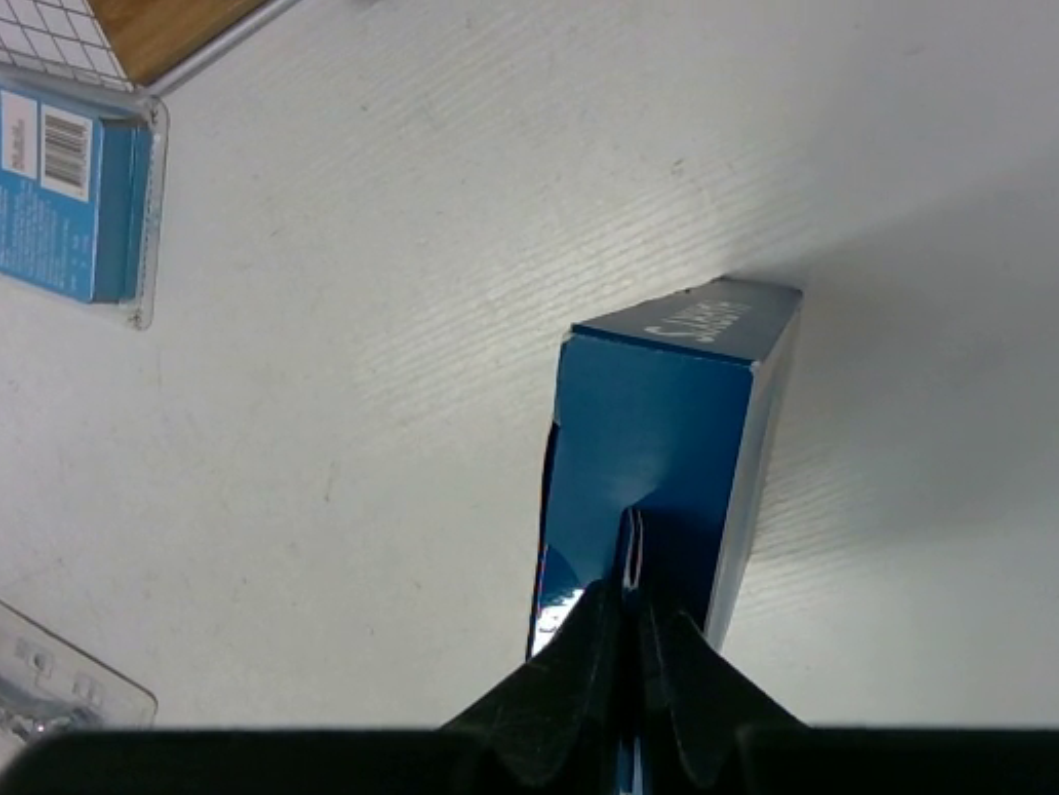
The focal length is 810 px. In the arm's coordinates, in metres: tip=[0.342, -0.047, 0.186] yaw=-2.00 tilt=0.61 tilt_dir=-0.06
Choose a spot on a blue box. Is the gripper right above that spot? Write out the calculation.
Blue box: pixel (64, 167)
Where the gripper would land: (737, 393)
Error right in the image ≈ -0.285 m
Error up in the image ≈ 0.087 m
Image right, in the arm's axes = (cos(yaw), sin(yaw)) = (cos(-2.00), sin(-2.00)) = (-0.416, -0.909)
Image up, in the arm's axes = (-sin(yaw), cos(yaw)) = (0.909, -0.416)
Move = error right · image right + error up · image up = -0.285 · (-0.416, -0.909) + 0.087 · (0.909, -0.416) = (0.198, 0.223) m
Goal = tip + move = (0.342, -0.047) + (0.198, 0.223) = (0.540, 0.176) m
Length of the move = √(0.198² + 0.223²) = 0.298 m
Lined up (within 0.02 m)? 0.298 ≥ 0.02, so no
